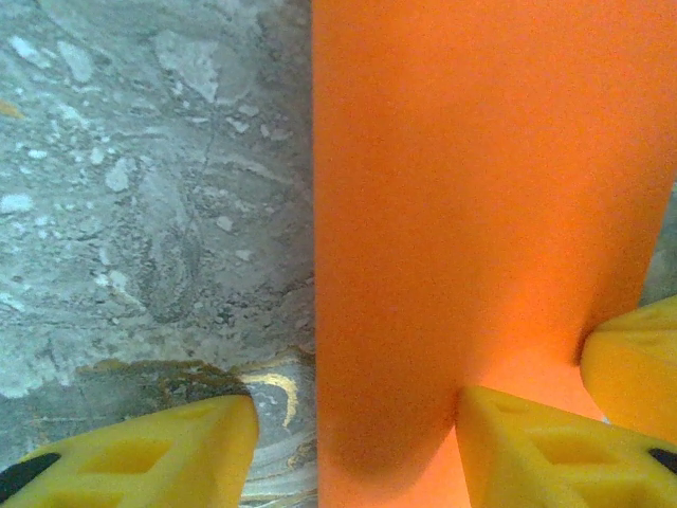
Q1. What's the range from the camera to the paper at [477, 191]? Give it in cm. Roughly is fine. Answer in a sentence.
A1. Looking through the camera, the paper at [477, 191] is about 8 cm away.

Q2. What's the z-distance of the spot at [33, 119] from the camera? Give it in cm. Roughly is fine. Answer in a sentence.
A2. The image puts the spot at [33, 119] at a depth of 6 cm.

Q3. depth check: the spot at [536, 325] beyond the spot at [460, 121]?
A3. yes

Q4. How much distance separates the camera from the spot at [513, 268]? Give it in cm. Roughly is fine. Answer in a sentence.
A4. In camera coordinates, the spot at [513, 268] has a depth of 9 cm.

